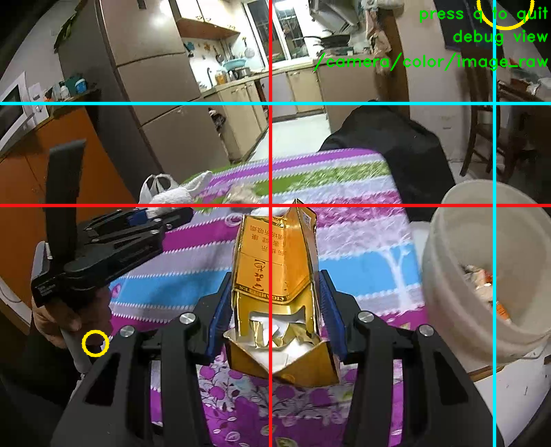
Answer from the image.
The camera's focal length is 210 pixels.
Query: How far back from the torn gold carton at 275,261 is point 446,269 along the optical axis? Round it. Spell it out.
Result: One inch
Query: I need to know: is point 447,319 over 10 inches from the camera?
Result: No
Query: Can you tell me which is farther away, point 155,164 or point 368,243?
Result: Point 155,164
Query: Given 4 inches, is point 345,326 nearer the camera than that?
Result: Yes
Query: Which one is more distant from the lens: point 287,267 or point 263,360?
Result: Point 287,267
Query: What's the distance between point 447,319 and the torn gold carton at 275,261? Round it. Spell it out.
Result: Seven inches
